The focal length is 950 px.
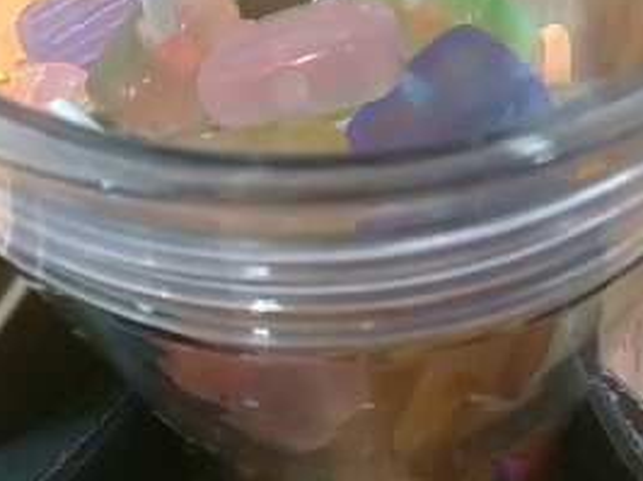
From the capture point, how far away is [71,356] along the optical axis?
12.6cm

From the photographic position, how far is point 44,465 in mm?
101

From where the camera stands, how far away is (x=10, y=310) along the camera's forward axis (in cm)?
11.1

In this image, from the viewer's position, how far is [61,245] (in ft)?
0.198

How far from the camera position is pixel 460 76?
0.310 ft

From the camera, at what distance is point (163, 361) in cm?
7.4

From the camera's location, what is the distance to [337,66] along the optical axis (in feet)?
0.319

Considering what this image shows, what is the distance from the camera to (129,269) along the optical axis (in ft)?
0.196
